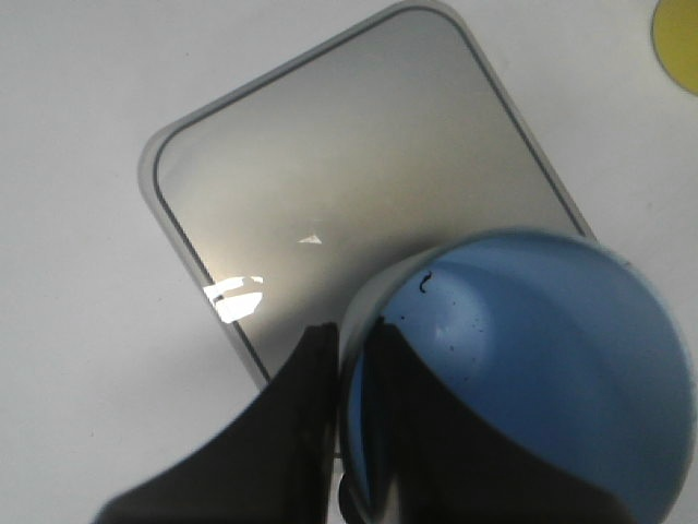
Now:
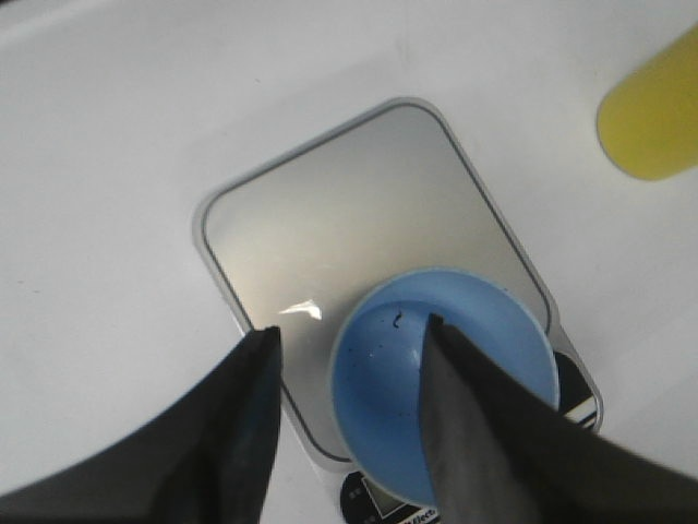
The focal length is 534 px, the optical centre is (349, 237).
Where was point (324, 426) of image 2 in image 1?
hidden
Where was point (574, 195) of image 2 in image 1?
[622, 121]
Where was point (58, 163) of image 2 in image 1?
out of view
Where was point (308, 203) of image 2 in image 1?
[289, 138]
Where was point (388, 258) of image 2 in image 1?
[394, 206]
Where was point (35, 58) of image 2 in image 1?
out of view
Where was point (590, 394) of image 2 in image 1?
hidden
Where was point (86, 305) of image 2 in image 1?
[22, 273]
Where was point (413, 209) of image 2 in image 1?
[425, 142]
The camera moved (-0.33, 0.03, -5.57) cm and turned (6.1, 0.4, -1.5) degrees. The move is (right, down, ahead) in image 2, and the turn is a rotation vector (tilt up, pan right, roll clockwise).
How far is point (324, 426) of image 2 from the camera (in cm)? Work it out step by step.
Same point in image 1: hidden, so can't triangulate
Depth by eye: about 24.6 cm
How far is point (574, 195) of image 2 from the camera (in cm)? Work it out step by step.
Same point in image 1: (622, 121)
Lens distortion: small
With the camera's turn undone = (622, 121) rotated by (-6.1, -0.4, 1.5) degrees = (615, 187)
Disparity in x = 615 - 574 = 41 px
Pixels from centre = 615 - 349 = 266 px
Depth = (focal length * move right - pixels from centre * move ahead) / disparity = (534 * (-0.33) - 266 * (-5.57)) / 41 = (-176.22 - (-1481.62)) / 41 = 1305.4 / 41 = 31.8 cm
